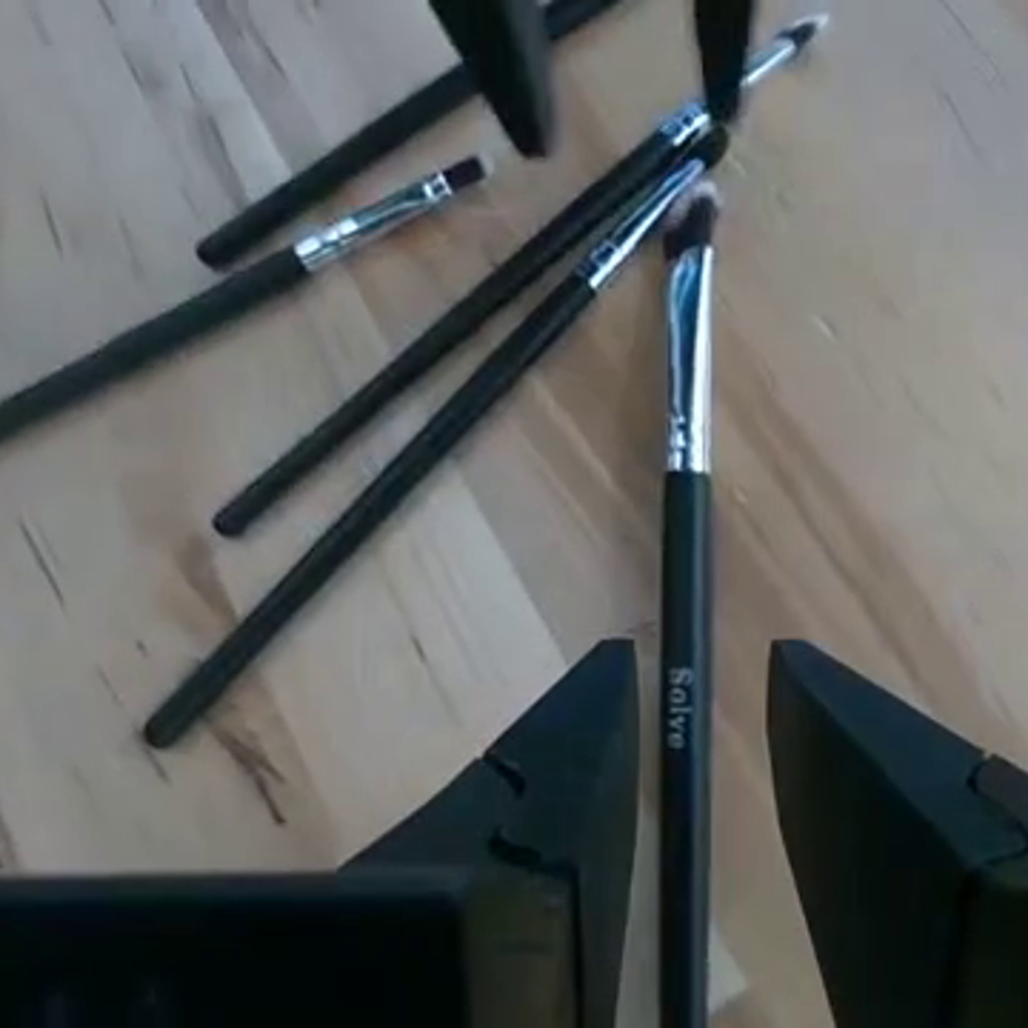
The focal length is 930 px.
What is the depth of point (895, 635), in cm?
14.2
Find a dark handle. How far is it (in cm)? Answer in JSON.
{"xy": [512, 358], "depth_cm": 15.9}
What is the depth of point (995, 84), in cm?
16.8
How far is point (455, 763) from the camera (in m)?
0.143
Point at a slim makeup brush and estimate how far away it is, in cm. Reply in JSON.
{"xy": [158, 341], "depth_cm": 16.8}
